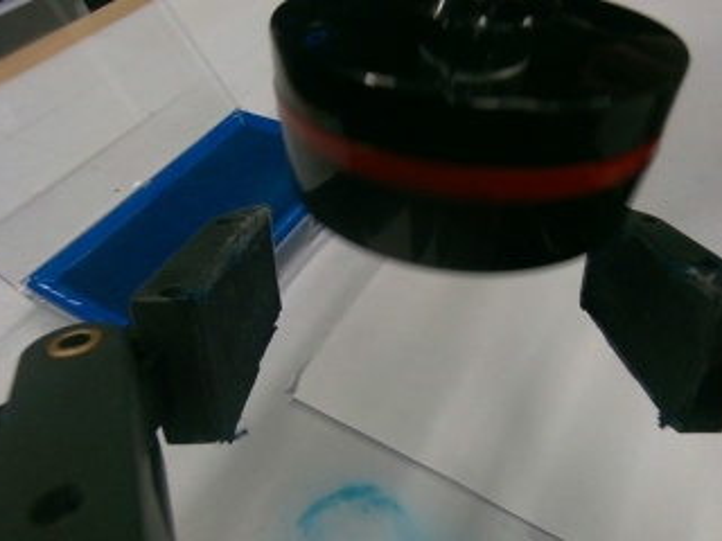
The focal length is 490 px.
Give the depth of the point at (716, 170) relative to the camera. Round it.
It's 0.21 m away.
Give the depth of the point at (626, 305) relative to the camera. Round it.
It's 0.09 m away.
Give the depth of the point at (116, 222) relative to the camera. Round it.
It's 0.23 m away.
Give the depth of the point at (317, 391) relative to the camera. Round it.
It's 0.17 m away.
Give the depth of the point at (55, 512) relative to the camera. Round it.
It's 0.05 m away.
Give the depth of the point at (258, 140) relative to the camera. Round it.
It's 0.26 m away.
